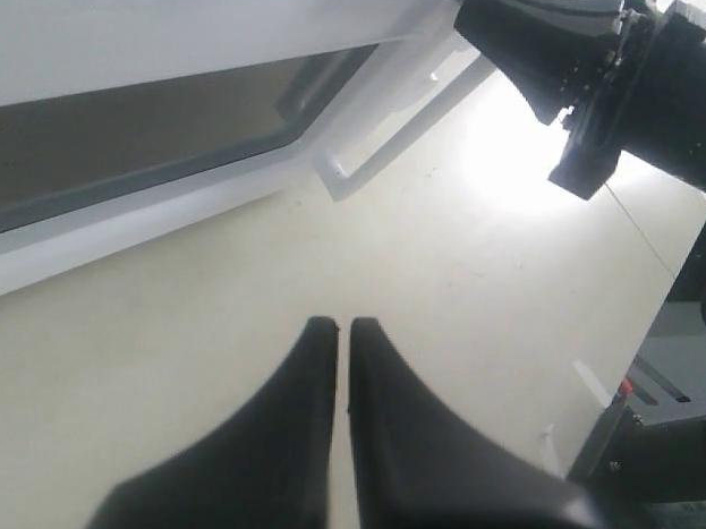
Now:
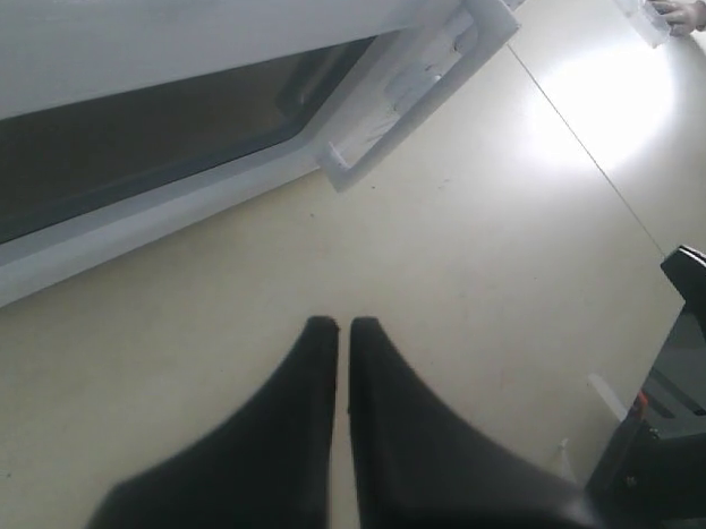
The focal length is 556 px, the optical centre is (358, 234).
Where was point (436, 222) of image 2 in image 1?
[424, 211]
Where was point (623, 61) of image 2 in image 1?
hidden
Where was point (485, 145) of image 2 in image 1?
[473, 134]
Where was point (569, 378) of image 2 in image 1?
[554, 366]
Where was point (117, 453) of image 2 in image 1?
[101, 443]
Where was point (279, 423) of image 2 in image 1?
on the gripper
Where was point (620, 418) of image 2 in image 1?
[604, 405]
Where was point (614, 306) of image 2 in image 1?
[599, 294]
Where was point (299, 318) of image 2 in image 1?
[286, 307]
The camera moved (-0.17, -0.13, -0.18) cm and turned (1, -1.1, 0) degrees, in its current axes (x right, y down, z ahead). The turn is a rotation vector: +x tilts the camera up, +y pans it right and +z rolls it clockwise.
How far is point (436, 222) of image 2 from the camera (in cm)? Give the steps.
Match in image 1: (424, 211)
Lens distortion: small
With the camera's turn undone = (424, 211) rotated by (-1, 1.1, 0) degrees = (435, 221)
Disparity in x = 435 - 436 = -1 px, too small to triangulate
Estimated depth ~ 55.6 cm
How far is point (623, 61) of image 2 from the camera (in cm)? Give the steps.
Match in image 1: hidden, so can't triangulate
Estimated depth ~ 99.4 cm
